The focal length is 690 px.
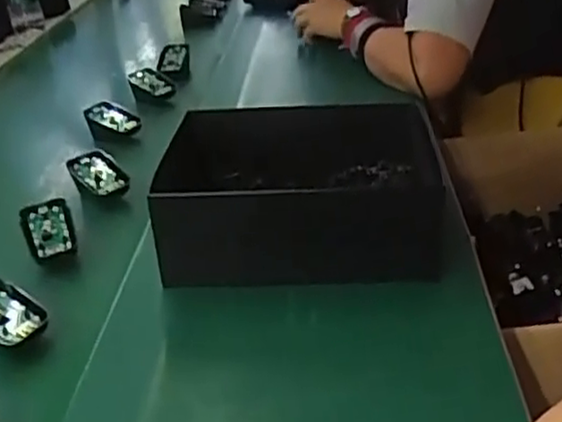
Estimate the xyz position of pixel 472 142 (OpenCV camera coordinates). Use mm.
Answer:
(267, -96, 954)

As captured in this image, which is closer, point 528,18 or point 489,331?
point 489,331

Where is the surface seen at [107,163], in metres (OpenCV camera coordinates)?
(-0.181, -0.050, 0.730)

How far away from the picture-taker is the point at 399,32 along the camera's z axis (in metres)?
0.927

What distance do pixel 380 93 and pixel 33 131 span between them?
2.220 ft

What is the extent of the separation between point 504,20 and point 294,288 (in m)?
0.534

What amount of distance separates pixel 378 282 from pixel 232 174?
0.658 feet

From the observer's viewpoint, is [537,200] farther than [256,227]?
Yes

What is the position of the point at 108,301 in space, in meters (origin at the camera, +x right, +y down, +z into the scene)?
(-0.165, 0.087, 0.673)

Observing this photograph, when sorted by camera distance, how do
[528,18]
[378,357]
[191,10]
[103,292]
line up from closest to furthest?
[378,357] < [103,292] < [528,18] < [191,10]

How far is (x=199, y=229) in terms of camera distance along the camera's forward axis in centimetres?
54.8

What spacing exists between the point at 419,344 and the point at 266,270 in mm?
155

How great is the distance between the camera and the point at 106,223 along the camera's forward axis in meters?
0.726

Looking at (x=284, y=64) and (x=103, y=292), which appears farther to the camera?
(x=284, y=64)

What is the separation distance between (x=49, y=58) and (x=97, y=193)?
59.9cm

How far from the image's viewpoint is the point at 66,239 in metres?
0.624

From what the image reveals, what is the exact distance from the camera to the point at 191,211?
53.7cm

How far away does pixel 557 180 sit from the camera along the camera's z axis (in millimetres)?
945

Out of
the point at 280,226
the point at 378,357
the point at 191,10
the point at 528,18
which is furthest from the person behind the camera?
the point at 191,10

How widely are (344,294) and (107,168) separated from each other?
0.300 m

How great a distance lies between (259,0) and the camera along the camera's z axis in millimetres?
1305

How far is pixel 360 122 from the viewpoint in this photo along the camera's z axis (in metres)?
0.666

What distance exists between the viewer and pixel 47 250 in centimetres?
61.4
